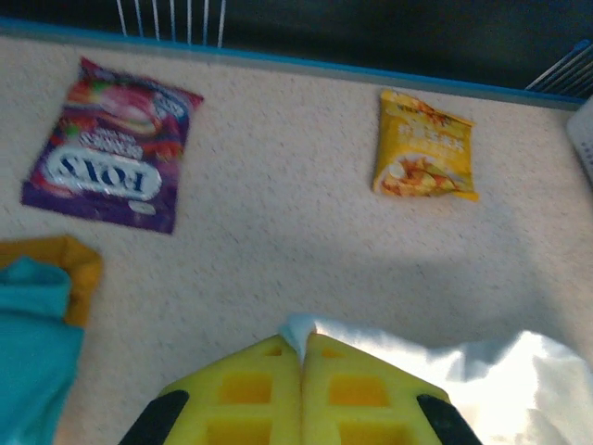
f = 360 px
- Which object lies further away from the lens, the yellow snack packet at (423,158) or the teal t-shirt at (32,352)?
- the yellow snack packet
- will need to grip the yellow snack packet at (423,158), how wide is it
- 4.9 inches
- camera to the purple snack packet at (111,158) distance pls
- 13.3 inches
